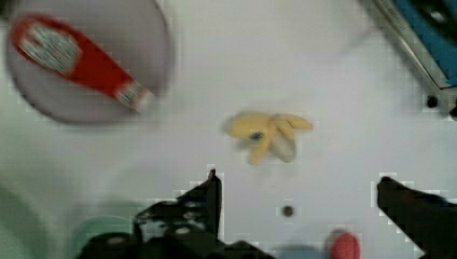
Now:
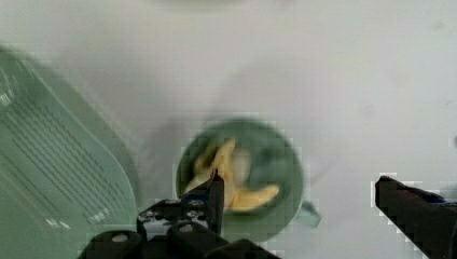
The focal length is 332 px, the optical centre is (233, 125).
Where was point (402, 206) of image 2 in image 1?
on the gripper
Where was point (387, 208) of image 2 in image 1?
on the gripper
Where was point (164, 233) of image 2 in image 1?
on the gripper
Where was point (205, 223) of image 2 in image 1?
on the gripper
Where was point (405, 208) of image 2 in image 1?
on the gripper
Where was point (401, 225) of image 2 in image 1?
on the gripper
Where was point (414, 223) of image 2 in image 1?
on the gripper
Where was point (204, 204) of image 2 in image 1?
on the gripper
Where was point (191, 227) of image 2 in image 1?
on the gripper
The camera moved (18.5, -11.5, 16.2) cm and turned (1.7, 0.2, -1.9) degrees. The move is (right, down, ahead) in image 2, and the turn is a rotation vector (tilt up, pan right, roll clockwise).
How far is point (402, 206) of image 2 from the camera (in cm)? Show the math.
In image 1: it moves with the camera, so can't triangulate
Depth ~ 14.8 cm
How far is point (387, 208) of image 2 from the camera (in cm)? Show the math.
In image 1: it moves with the camera, so can't triangulate
Depth ~ 15.6 cm
